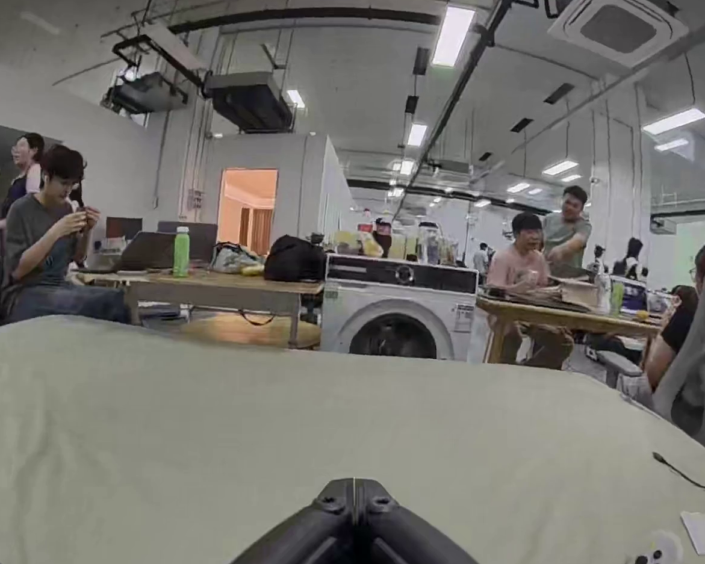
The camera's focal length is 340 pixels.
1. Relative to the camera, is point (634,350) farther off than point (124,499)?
Yes.
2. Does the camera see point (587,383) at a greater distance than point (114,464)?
Yes.
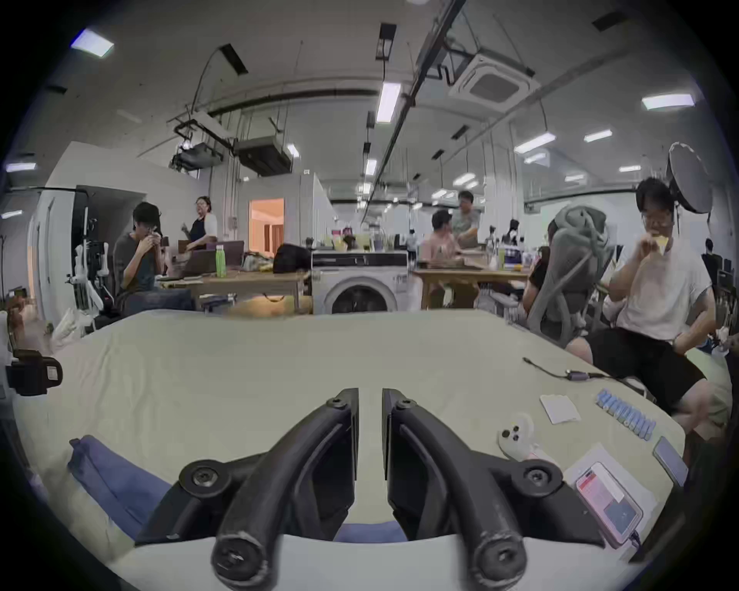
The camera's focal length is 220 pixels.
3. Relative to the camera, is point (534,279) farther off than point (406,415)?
Yes.
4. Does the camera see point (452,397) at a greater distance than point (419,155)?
No.
